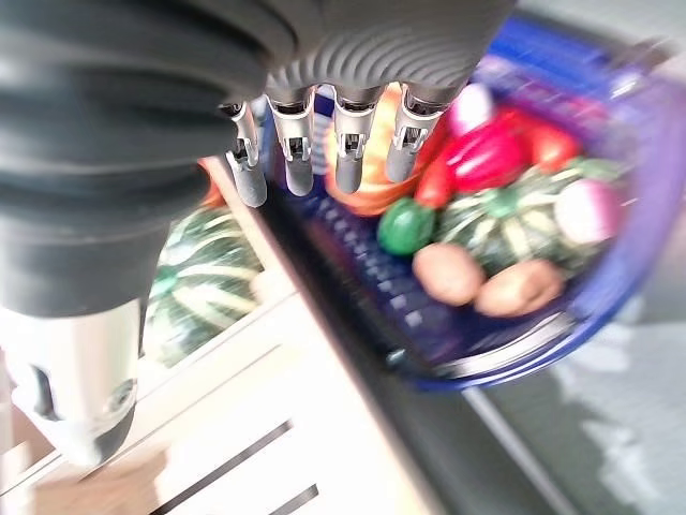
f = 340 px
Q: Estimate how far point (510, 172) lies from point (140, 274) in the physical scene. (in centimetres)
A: 47.4
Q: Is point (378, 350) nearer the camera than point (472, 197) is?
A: Yes
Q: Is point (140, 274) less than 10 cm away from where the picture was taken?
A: Yes
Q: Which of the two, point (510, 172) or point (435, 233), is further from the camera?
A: point (435, 233)
